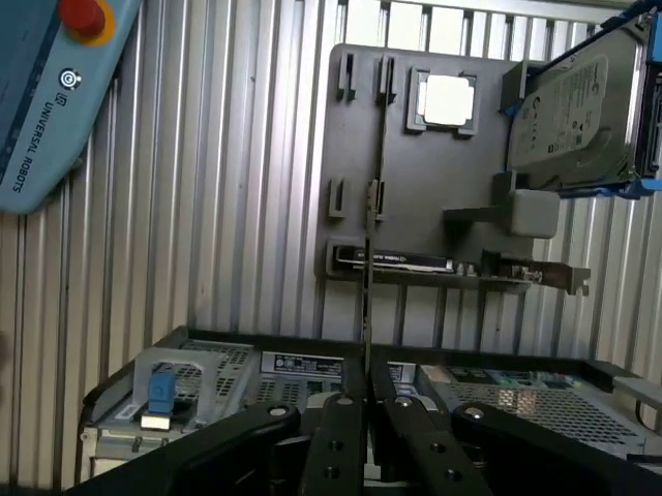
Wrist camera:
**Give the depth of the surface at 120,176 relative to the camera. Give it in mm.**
373 millimeters

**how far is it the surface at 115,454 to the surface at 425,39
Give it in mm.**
410 millimeters

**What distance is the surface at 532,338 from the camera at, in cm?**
40.2 centimeters

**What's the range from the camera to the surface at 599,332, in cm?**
40.5 centimeters

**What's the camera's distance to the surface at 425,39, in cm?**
38.4 centimeters

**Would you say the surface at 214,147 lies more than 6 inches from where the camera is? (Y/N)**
Y

